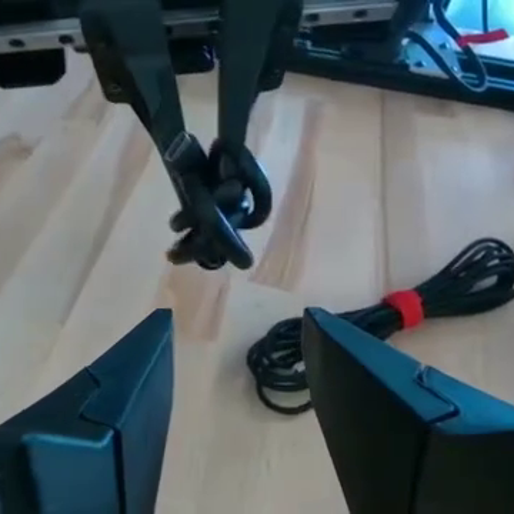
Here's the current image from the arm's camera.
how far do the fingers have to go forward to get to the red strap seen at (404, 300)
No need to be exact. Roughly 14 cm.
Side of the red strap seen at (404, 300) with respect to the end effector: left or right? Right.
